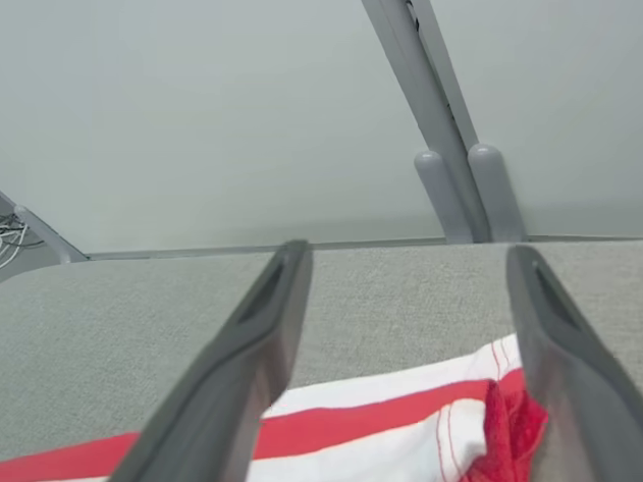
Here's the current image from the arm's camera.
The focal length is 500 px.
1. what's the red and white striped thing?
a folded piece of cloth
2. Find the depth of the spot at pixel 504,456.
187 millimetres
3. What's the z-distance of the grey post at 459,174 from the camera?
615 millimetres
4. I'm wondering how far the spot at pixel 619,46 is from the grey post at 459,174.
247 millimetres
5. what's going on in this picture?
a gripper's two grey fingers are reaching over a grey surface where a red and white striped cloth is lying, with pale panels and grey posts behind it.
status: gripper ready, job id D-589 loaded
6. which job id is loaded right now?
the loaded job id is D-589.
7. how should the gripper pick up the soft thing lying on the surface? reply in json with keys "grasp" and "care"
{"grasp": "pinch a raised fold between the fingers", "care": "lift slowly so it doesn't slip or snag"}
